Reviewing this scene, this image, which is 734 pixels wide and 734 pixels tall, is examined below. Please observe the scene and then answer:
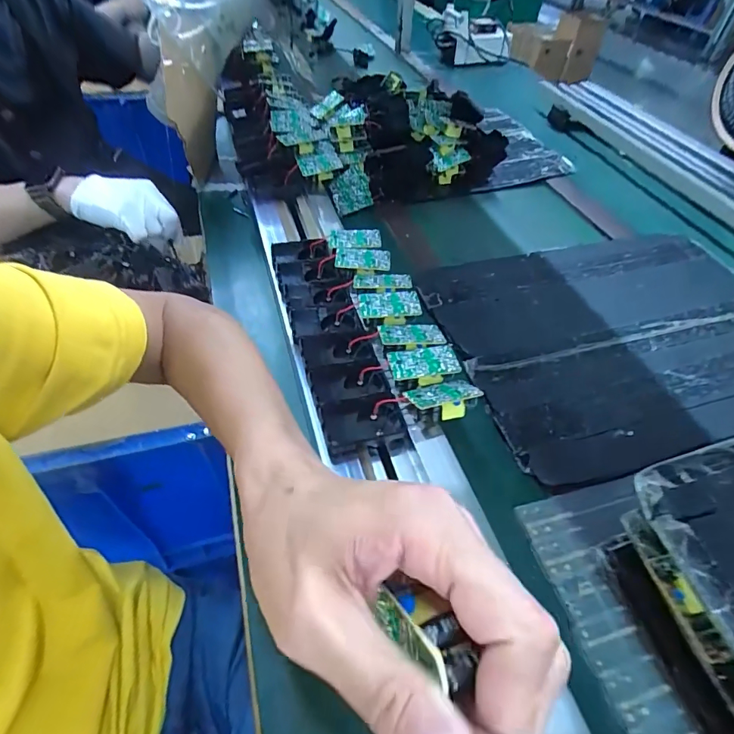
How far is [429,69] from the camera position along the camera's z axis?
1.208 m

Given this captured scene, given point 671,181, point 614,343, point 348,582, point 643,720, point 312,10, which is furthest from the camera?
point 312,10

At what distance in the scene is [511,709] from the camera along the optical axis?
4.85 inches

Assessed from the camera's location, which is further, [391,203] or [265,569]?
[391,203]

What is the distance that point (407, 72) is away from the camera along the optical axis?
4.318ft

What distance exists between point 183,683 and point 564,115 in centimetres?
126.7

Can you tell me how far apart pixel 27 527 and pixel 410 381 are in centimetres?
30.0

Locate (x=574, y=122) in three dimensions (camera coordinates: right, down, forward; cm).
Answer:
(49.1, -57.7, 103.4)

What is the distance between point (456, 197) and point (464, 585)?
0.799m

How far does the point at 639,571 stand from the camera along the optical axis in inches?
13.55

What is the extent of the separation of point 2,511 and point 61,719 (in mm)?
178

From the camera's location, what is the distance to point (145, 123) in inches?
43.83

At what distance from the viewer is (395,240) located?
72.0 cm

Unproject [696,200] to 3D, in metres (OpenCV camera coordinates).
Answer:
(0.674, -0.340, 0.894)

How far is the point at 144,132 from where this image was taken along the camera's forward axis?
1.127m

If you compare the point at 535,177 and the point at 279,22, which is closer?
the point at 535,177

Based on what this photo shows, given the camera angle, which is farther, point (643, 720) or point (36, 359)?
point (643, 720)

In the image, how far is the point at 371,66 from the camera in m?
1.188

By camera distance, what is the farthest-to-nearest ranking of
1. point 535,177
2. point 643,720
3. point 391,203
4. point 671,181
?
1. point 671,181
2. point 535,177
3. point 391,203
4. point 643,720

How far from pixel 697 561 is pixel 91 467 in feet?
1.765

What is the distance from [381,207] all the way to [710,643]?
2.228ft

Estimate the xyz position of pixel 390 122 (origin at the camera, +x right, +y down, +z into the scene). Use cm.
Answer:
(3.8, -40.6, 72.7)

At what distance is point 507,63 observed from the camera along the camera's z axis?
1.287m
